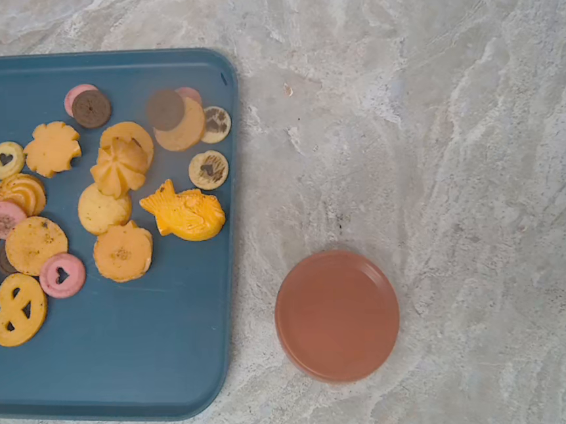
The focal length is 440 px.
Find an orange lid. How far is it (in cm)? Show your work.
Pixel: (335, 301)
Edges: (275, 316), (399, 316)
Size in the image = 399 - 275 = 124 px
Real size ≈ 8.2 cm
Depth = focal length * real size / size in the image = 440 * 8.2 / 124 = 29.1 cm
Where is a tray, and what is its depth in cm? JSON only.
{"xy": [125, 356], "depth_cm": 31.5}
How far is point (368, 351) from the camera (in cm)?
28.9
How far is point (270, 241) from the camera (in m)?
0.333
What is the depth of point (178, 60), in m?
0.379
